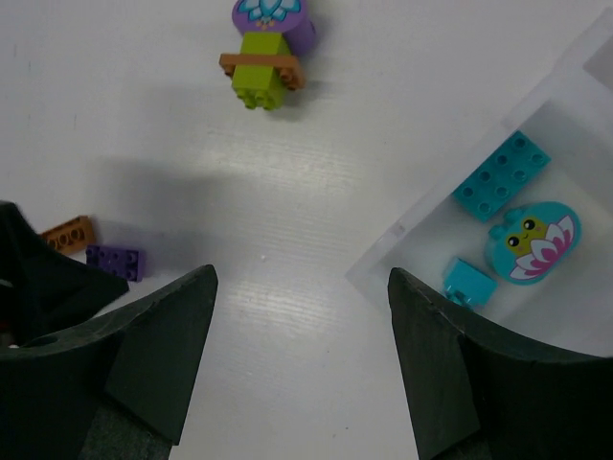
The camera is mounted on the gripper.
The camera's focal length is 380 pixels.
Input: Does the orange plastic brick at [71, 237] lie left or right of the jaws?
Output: left
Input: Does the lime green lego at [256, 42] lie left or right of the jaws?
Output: left
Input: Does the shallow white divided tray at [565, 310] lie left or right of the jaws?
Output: right
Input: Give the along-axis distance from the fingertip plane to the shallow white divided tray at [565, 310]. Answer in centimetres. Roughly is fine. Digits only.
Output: 5
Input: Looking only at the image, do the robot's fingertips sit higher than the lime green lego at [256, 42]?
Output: no
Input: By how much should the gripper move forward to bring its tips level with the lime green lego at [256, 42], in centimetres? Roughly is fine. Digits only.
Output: 21
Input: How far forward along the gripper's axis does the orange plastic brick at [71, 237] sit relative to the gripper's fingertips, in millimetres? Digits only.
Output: 155
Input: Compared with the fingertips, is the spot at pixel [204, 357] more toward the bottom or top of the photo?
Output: bottom
